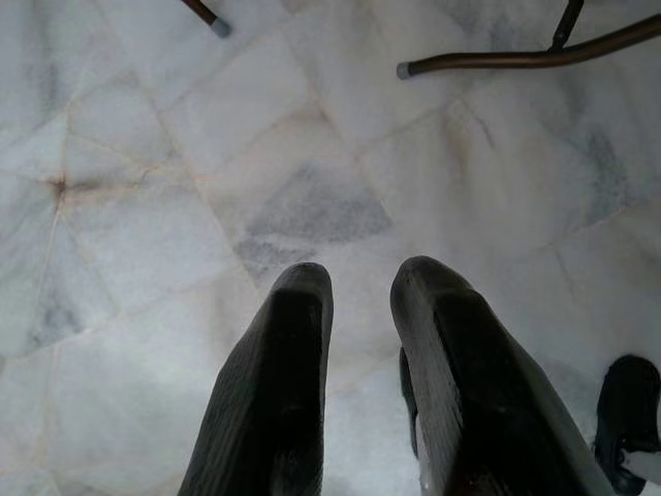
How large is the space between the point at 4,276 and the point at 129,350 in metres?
0.29

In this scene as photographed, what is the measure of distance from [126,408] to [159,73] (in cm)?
61.7

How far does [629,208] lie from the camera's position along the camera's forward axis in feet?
2.16

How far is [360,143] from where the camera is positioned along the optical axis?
72.1 cm

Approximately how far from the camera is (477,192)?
69.1 cm

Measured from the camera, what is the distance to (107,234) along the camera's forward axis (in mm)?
763

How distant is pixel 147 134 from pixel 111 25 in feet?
0.84

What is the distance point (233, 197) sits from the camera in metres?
0.74

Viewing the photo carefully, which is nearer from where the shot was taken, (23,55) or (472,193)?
(472,193)

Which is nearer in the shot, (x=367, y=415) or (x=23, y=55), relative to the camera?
(x=367, y=415)

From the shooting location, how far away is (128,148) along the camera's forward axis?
777mm

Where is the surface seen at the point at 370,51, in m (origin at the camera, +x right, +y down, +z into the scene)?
(0.068, -0.349, 0.737)

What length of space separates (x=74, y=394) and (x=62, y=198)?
0.36m

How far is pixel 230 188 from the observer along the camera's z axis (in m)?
0.74

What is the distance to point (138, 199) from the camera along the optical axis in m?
0.76

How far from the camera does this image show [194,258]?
73.8 cm

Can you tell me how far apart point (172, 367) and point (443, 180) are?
565mm

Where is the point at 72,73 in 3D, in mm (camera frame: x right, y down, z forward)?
(-514, -345, 822)

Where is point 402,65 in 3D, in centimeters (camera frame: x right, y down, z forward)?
(12.1, -31.6, 72.0)

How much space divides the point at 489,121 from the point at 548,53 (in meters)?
0.17

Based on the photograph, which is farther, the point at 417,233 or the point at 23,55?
the point at 23,55
